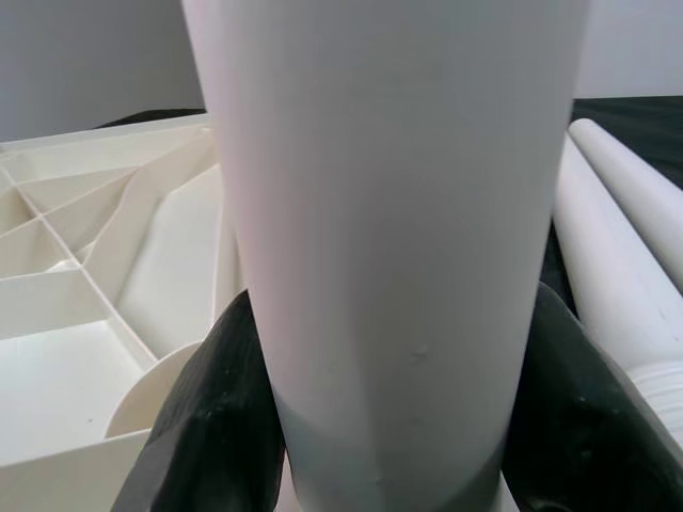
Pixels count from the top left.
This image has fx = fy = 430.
**Please report the distance between the lens and the spot at pixel [597, 236]. Reply in plain English.**
Estimated at 20.4 centimetres.

**What is the Euclidean distance between the spot at pixel [622, 250] and the spot at pixel [548, 300]? Reply in plain English.**
Roughly 15.5 centimetres.

**Which of the spot at pixel [237, 349] or the spot at pixel [622, 250] is the shorter distance from the camera? Reply in plain English.**
Should be the spot at pixel [237, 349].

**What distance separates the spot at pixel [234, 306] from the camera? Reply in plain English.**
The spot at pixel [234, 306] sits about 6.9 centimetres away.

**does the spot at pixel [604, 228] sit further than 40 centimetres away from the lens
True or false?**
false

**Distance, the spot at pixel [234, 306] to the spot at pixel [604, 228]? Reply in plain English.**
~20.3 centimetres

